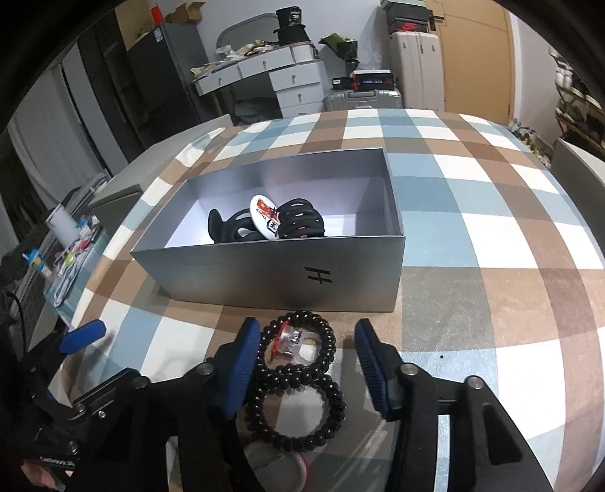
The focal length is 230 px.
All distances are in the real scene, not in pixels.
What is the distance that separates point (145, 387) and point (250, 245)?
0.262 ft

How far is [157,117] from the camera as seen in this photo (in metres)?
1.471

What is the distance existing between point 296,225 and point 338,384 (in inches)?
3.86

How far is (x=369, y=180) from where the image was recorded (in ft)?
0.552

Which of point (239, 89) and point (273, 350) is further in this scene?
point (239, 89)

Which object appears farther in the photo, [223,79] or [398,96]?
[223,79]

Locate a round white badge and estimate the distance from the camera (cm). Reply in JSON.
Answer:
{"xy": [265, 216], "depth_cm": 18.3}

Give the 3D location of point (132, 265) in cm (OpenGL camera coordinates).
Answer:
(-23.0, -0.3, -24.0)

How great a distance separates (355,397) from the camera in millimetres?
109

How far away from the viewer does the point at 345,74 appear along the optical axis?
140.2 cm

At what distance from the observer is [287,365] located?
0.400 ft

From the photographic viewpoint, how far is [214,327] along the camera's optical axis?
0.158 meters

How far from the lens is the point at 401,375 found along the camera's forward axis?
71mm

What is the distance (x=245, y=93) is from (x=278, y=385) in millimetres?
2280

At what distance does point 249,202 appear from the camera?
0.205 metres

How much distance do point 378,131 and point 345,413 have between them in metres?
0.379

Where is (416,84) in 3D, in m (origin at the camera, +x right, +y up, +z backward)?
(0.683, 1.131, -1.035)

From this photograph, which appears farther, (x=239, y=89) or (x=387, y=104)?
(x=239, y=89)

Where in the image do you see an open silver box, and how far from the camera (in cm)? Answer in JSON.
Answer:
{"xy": [265, 273], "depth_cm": 12.6}
